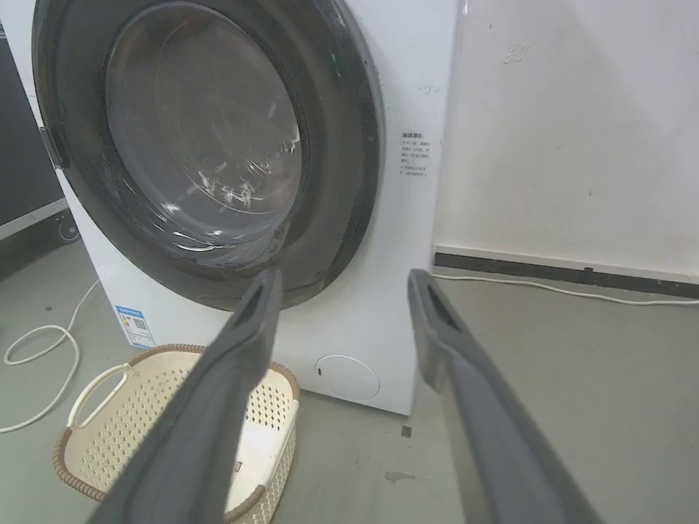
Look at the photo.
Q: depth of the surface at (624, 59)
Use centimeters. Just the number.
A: 71.7
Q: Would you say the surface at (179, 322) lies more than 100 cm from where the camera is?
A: no
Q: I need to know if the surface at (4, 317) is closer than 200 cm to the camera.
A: yes
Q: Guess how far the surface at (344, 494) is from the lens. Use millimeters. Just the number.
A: 541
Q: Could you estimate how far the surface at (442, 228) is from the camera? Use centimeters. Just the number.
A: 101.2
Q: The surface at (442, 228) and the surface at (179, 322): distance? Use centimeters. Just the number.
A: 71.1
